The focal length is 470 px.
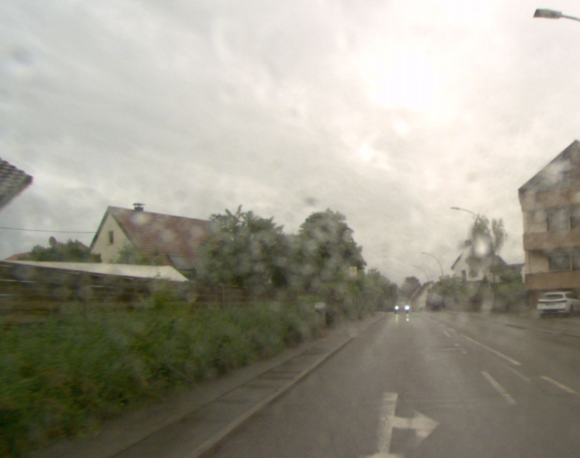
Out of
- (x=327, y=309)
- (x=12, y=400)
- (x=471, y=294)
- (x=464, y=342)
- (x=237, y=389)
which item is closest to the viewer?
(x=12, y=400)

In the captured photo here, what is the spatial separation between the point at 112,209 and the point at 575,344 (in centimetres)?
3319

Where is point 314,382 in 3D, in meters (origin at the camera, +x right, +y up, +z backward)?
(0.51, -2.97, -9.05)

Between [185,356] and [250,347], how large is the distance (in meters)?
3.60

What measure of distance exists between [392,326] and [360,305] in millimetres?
8540

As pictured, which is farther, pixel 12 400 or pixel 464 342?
pixel 464 342

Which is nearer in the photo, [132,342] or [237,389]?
[132,342]

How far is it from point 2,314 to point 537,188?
1277 inches

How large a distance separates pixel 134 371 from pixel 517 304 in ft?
101

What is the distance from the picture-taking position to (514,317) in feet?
86.8

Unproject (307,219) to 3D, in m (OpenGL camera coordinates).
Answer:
(2.45, 0.99, -54.34)

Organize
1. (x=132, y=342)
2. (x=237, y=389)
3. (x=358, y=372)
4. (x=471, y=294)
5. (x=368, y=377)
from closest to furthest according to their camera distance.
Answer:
(x=132, y=342) < (x=237, y=389) < (x=368, y=377) < (x=358, y=372) < (x=471, y=294)

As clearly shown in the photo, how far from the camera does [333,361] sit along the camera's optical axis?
38.9 ft

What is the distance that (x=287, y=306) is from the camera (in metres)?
16.3

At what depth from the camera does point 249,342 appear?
11.2m

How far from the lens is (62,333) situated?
6753 mm

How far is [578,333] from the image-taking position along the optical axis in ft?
46.5

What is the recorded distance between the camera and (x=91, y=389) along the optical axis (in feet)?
19.8

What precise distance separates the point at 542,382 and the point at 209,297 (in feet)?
26.7

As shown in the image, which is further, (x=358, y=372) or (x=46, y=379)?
(x=358, y=372)

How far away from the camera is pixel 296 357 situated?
1254 cm

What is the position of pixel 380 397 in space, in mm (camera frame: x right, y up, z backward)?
(1488, -2735, -7340)

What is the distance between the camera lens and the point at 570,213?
28079 millimetres
